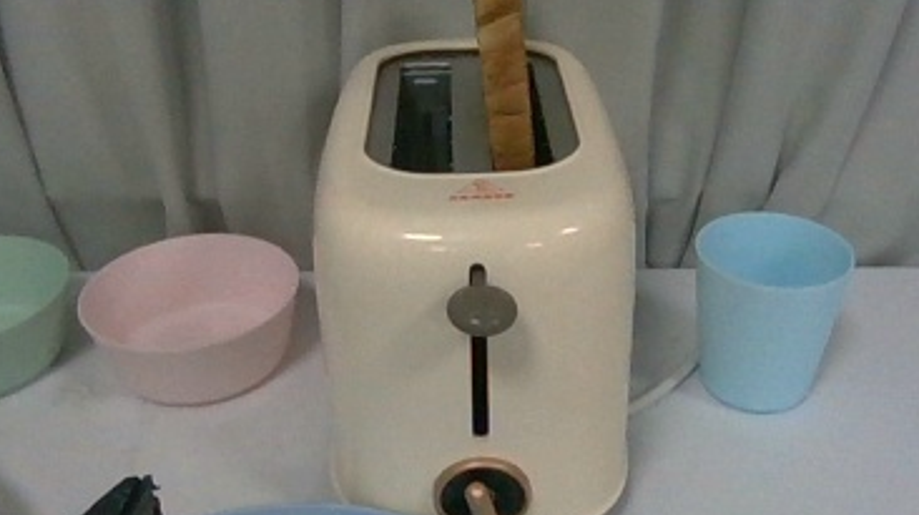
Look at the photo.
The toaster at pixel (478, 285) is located 25.6 centimeters from the end effector's fingertips.
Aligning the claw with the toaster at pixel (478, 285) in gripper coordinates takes 0.4 centimeters to the right and 11.7 centimeters down.
